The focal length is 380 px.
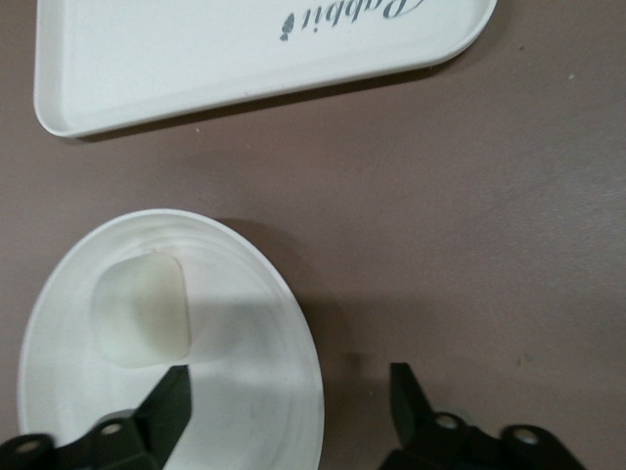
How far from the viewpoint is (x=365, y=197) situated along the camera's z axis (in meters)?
0.20

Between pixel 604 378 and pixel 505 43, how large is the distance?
6.26 inches

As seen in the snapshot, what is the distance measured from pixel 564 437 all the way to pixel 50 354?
0.939ft

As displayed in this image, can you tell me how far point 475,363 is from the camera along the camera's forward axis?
0.574ft

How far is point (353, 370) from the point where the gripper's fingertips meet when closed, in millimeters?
43

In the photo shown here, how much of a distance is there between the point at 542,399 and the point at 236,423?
0.486 feet

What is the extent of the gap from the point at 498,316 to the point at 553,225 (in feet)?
0.16

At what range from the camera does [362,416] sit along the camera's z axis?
0.620ft

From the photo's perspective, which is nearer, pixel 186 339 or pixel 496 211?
pixel 496 211

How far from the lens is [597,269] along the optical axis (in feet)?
0.54

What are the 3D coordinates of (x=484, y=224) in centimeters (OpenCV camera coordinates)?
(8.0, -0.6, 17.9)

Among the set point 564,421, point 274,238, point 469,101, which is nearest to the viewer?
point 564,421

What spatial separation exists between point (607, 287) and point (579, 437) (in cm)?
6.5

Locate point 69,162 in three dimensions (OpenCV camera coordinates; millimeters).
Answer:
(-178, -54, 272)

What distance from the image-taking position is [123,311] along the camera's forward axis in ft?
0.69

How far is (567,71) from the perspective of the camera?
173 millimetres

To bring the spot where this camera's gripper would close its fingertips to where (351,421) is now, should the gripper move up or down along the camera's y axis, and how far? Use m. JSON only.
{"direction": "down", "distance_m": 0.034}

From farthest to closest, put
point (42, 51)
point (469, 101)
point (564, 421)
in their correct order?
1. point (42, 51)
2. point (469, 101)
3. point (564, 421)

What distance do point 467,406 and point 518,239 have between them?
0.267ft

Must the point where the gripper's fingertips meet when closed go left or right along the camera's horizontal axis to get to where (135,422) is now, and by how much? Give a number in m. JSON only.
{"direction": "left", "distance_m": 0.044}

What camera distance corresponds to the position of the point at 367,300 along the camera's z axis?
194 mm

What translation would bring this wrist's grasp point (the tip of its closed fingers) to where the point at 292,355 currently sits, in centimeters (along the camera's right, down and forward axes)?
(-0.1, 0.0, 2.7)

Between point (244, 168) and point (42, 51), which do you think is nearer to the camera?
point (244, 168)

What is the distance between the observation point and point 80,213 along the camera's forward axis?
264 millimetres

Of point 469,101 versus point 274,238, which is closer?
point 469,101

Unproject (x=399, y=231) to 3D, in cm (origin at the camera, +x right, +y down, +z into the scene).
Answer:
(4.3, -0.3, 19.2)

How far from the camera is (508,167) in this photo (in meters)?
0.18
